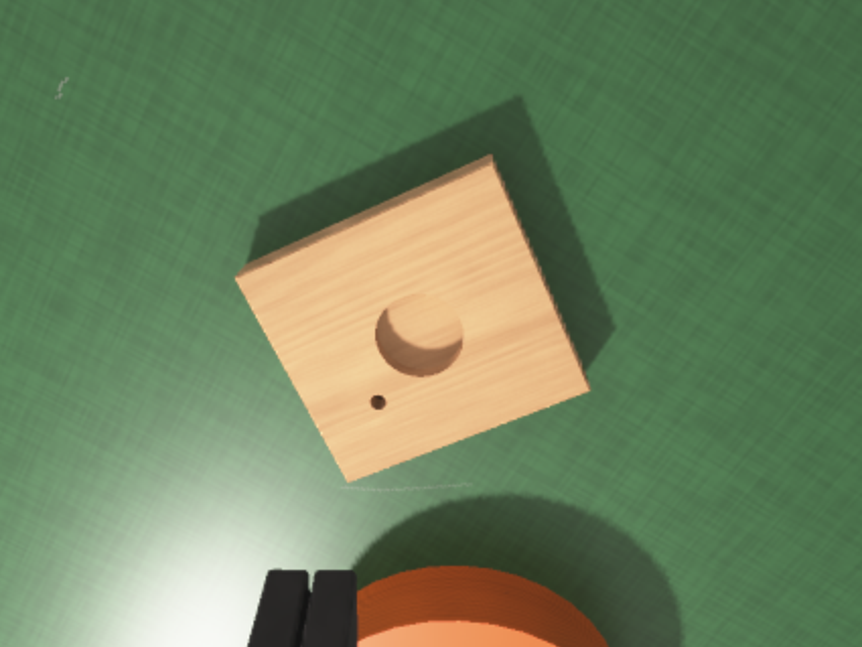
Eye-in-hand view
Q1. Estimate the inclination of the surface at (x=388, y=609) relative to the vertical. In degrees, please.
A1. 0

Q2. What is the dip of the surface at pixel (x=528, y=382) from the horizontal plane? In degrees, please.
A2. 0

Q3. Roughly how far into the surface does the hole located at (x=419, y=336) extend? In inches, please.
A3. 0.2

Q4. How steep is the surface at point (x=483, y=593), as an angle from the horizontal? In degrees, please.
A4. 90

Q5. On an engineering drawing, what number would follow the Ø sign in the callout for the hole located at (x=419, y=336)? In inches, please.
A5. 0.9

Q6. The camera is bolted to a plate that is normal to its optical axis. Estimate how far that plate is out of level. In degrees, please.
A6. 21

